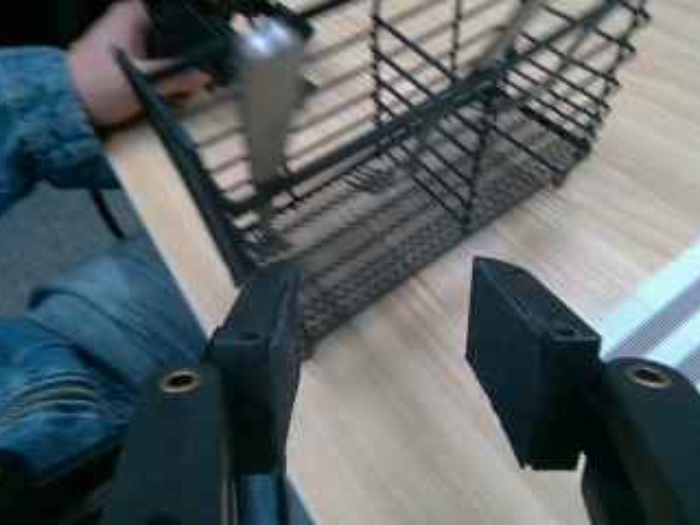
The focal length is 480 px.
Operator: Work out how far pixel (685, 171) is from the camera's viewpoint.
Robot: Around 11.3 inches.
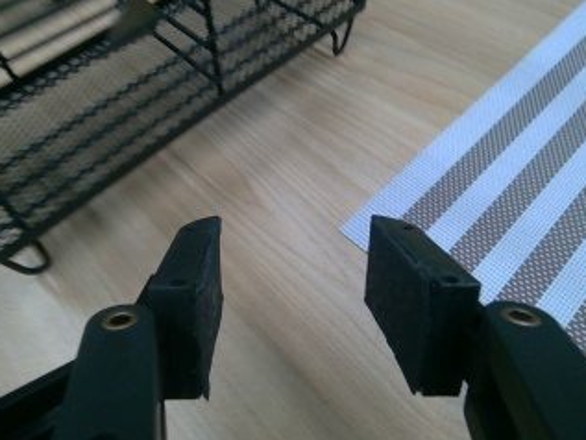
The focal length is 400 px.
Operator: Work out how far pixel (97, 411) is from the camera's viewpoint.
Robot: Around 1.9 inches.
